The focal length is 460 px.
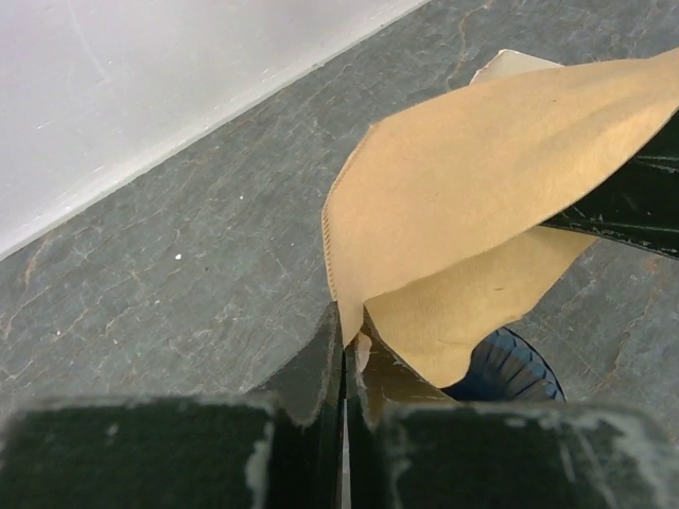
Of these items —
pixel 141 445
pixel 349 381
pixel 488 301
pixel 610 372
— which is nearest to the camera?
pixel 141 445

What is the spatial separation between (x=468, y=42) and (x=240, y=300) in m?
0.41

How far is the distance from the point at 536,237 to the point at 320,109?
46.9cm

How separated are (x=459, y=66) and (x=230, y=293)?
1.230ft

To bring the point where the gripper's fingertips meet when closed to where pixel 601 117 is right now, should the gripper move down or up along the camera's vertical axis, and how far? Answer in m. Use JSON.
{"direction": "up", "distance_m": 0.050}

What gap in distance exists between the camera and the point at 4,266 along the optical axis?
58.7 centimetres

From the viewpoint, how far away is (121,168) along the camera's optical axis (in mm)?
601

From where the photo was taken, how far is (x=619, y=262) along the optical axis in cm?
39.6

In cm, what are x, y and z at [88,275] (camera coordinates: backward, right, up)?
(-54.5, -29.5, -2.4)

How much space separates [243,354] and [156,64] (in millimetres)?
350

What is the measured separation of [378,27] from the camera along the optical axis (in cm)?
60.9

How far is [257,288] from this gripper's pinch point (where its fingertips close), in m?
0.34

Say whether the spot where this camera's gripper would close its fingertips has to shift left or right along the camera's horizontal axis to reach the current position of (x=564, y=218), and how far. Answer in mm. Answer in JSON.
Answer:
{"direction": "right", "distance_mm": 63}

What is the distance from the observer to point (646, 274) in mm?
386

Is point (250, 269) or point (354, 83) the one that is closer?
point (250, 269)

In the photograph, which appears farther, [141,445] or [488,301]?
[488,301]

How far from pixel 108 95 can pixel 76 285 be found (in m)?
0.22

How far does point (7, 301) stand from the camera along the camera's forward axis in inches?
21.97

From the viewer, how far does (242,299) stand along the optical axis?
477mm

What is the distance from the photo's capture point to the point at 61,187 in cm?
58.9

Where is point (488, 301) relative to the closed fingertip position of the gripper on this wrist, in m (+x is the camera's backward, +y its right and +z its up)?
(0.007, 0.045, 0.004)

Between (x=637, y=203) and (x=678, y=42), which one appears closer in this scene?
(x=637, y=203)

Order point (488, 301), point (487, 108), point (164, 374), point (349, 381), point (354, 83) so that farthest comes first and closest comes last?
point (354, 83)
point (164, 374)
point (488, 301)
point (487, 108)
point (349, 381)

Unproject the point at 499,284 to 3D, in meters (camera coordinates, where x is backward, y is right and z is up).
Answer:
(-0.142, 0.050, -0.009)

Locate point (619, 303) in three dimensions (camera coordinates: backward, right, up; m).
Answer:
(-0.381, 0.238, -0.042)

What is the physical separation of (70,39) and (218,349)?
0.35 meters

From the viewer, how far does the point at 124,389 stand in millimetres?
466
